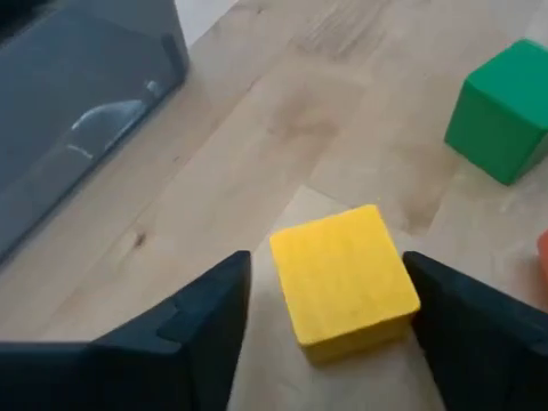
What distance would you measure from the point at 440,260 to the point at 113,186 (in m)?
0.125

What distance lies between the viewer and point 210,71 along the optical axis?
0.588 ft

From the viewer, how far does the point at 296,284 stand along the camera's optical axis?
3.43 inches

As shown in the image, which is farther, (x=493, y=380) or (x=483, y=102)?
(x=483, y=102)

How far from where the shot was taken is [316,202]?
133mm

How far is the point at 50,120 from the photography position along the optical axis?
13.0cm

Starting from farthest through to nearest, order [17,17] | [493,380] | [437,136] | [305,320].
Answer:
[17,17], [437,136], [305,320], [493,380]

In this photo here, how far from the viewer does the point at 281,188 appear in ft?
0.455

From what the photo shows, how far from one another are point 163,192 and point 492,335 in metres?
0.119

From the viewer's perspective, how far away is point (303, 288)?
0.283 feet

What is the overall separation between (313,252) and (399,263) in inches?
0.80

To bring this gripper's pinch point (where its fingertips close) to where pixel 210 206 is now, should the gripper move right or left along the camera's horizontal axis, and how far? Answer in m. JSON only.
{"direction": "left", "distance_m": 0.039}

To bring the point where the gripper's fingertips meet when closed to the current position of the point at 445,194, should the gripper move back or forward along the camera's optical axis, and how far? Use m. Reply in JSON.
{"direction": "forward", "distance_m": 0.019}

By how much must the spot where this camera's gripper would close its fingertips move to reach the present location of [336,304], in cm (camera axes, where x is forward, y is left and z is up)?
(-2.6, 0.1, -0.2)

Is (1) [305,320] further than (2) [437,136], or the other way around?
(2) [437,136]

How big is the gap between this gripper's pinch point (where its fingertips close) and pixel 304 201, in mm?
34

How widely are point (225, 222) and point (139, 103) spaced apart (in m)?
0.068

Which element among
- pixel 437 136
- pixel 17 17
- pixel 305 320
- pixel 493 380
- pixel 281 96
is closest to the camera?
pixel 493 380

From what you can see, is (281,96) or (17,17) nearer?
(281,96)

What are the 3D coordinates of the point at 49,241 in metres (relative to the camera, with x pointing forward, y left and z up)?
(0.142, 0.084, -0.014)

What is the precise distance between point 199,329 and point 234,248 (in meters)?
0.063

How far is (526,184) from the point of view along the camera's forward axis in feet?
0.409

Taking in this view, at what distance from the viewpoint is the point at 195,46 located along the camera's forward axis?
0.191 meters

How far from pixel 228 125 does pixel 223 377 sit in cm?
10.7

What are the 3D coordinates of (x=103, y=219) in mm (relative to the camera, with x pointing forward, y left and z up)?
(143, 65, -5)

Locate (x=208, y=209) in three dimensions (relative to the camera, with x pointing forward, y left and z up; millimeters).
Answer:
(139, 24, -2)

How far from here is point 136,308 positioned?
4.84 inches
